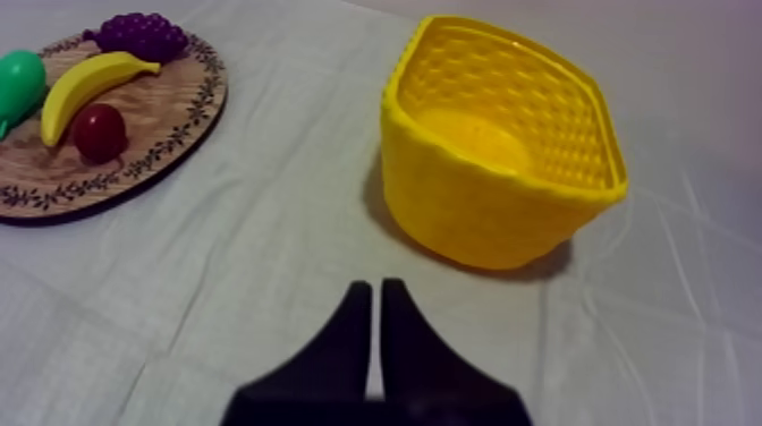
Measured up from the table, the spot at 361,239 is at 0 in.
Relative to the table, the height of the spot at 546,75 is 3 in.
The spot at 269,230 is 0 in above the table.
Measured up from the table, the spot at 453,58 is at 3 in.
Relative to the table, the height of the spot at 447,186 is 3 in.
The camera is 10 in above the table.
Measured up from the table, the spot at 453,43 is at 3 in.
